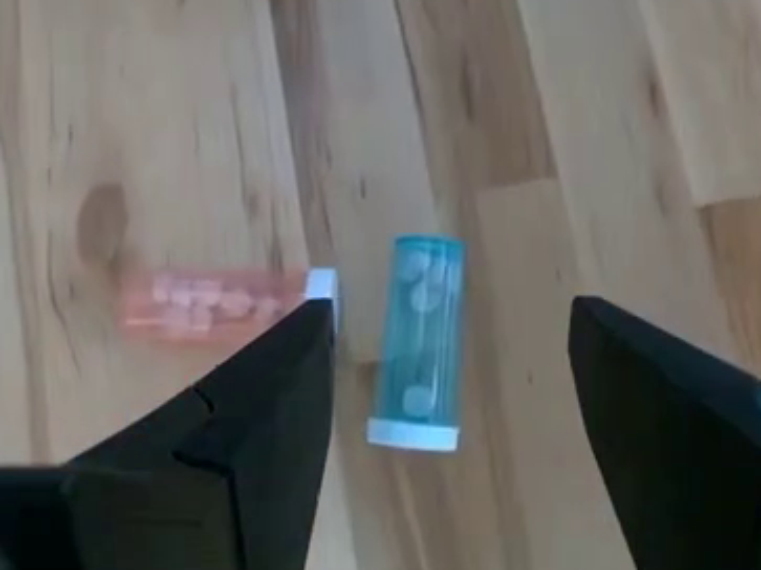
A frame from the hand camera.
Suppose someone mistakenly exchanged the positions of the pale teal bottle at pixel [416, 415] and the pink bottle at pixel [183, 304]. Would the pink bottle at pixel [183, 304] end up on the right or left of the pale teal bottle at pixel [416, 415] from this camera's view? right
Trading the positions of the pale teal bottle at pixel [416, 415] and the pink bottle at pixel [183, 304], which of them, the pale teal bottle at pixel [416, 415] or the pink bottle at pixel [183, 304], moves to the right? the pink bottle
